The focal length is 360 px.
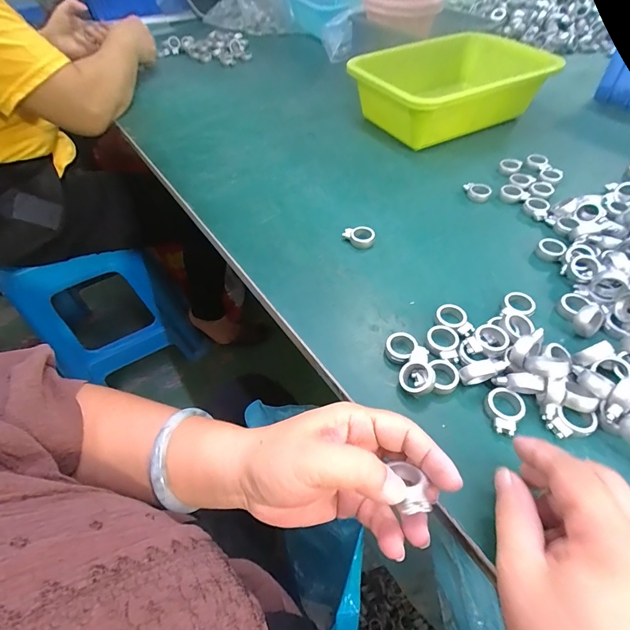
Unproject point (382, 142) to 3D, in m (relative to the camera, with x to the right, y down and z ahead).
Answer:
(0.101, -0.258, 0.545)

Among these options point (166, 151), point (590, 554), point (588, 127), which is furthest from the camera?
point (588, 127)

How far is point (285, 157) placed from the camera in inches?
20.32

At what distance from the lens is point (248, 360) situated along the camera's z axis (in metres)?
1.170

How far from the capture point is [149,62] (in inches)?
28.80

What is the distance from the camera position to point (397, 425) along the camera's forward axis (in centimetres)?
21.4

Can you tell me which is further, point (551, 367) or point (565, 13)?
point (565, 13)

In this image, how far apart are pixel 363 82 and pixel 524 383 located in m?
0.484

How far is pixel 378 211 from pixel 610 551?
1.164ft

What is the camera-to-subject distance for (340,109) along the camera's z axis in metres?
0.637

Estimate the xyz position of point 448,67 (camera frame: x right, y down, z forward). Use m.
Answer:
(0.234, -0.435, 0.638)

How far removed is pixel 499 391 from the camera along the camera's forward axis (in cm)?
26.9

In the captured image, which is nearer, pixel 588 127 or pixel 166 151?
pixel 166 151

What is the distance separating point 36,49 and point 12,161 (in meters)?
0.241

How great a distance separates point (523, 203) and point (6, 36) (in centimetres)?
65.3

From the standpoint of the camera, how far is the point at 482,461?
0.246 metres

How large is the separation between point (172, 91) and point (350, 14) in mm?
434

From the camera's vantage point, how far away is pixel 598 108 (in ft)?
1.927

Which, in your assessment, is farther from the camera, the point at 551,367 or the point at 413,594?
the point at 413,594

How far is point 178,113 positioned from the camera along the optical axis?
586 millimetres

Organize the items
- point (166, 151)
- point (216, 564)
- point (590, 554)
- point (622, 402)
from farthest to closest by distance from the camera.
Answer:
point (166, 151)
point (622, 402)
point (216, 564)
point (590, 554)

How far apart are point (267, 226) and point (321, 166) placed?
0.485 feet

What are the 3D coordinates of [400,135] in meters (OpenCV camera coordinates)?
(0.119, -0.252, 0.510)
